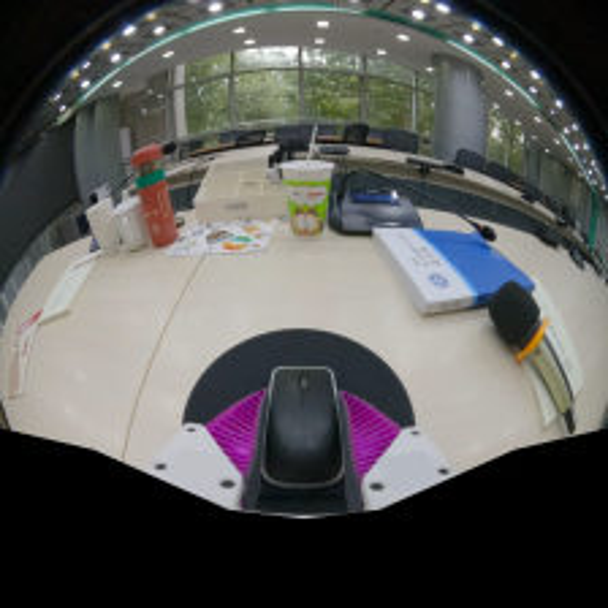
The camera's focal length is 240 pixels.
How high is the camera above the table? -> ~20.5cm
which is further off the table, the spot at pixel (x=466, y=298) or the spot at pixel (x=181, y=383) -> the spot at pixel (x=466, y=298)
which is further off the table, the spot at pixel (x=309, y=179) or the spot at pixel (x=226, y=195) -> the spot at pixel (x=309, y=179)
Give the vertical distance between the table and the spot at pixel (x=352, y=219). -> ~2.5cm
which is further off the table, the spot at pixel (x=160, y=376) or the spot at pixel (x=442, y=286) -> the spot at pixel (x=442, y=286)
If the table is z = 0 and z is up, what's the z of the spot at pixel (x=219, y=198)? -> ~5.5cm
